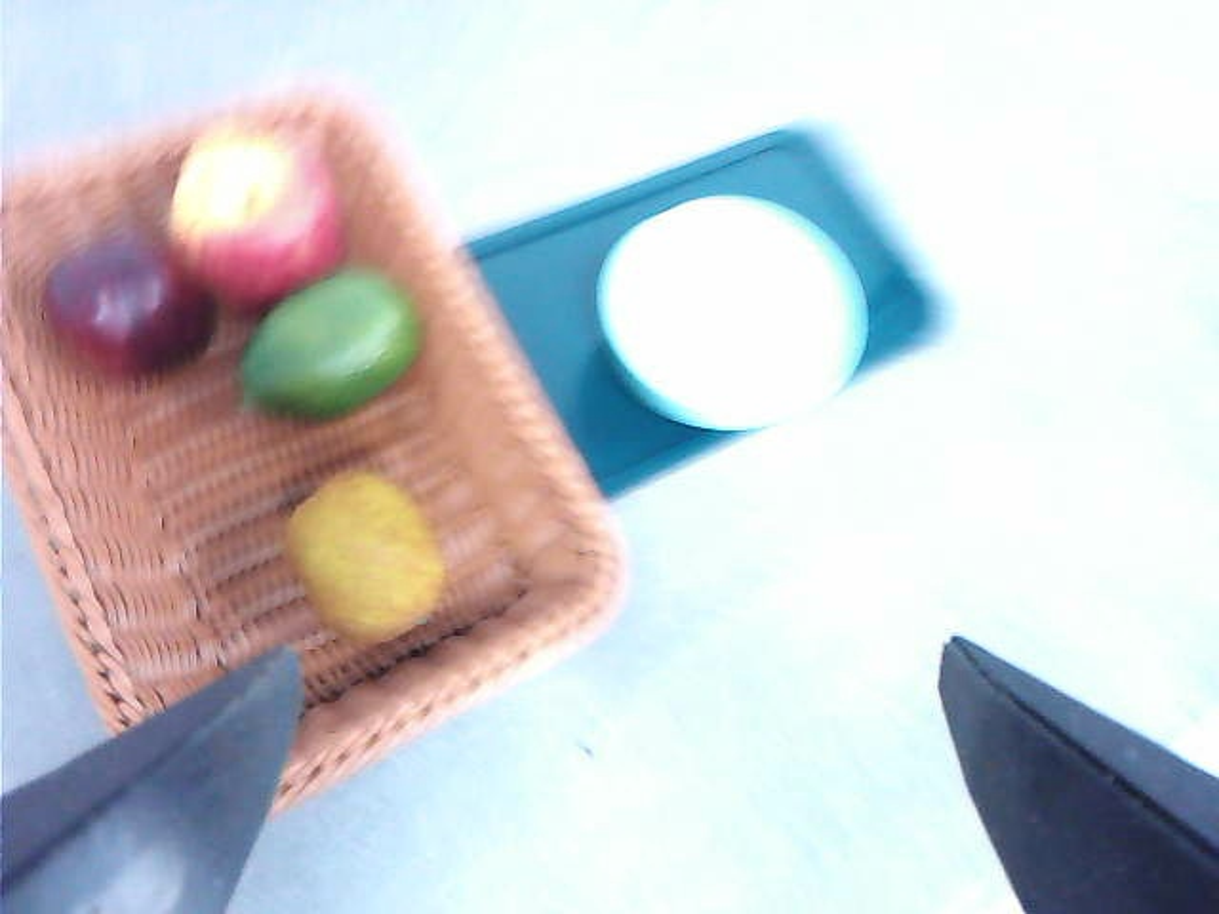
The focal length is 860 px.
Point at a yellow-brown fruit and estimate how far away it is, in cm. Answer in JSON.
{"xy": [366, 553], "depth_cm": 34.8}
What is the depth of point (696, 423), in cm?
43.7
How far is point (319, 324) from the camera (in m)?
0.378
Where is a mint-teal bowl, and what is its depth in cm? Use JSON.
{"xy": [734, 311], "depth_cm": 45.2}
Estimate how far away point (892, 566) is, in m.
0.453
